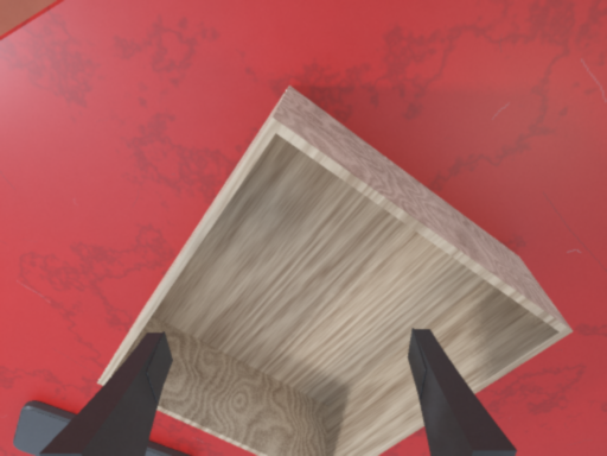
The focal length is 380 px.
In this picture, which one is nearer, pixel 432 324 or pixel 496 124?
pixel 496 124

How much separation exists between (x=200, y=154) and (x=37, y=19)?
89mm

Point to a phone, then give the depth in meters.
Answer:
(50, 422), 0.316 meters

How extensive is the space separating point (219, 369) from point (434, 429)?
0.168 m

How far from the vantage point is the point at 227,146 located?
0.636ft

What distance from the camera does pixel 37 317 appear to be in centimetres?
26.6

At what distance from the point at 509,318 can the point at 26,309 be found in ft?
0.986

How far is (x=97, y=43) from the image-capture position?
173 mm

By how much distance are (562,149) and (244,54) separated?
0.155m

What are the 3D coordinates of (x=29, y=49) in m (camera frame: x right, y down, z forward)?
(-0.126, -0.082, 0.177)

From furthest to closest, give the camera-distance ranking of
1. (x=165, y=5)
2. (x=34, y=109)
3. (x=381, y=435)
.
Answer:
(x=381, y=435)
(x=34, y=109)
(x=165, y=5)

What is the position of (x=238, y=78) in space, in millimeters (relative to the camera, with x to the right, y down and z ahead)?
(-30, -68, 177)

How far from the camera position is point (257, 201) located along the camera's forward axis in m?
0.205

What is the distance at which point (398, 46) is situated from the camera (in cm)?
16.6

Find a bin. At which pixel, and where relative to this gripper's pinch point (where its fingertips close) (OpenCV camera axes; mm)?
(331, 297), offset (23, -2, 87)

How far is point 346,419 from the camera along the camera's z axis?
26.0cm

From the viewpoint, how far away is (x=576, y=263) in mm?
215

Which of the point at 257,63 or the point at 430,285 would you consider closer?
the point at 257,63

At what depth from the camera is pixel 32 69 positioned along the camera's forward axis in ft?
0.595
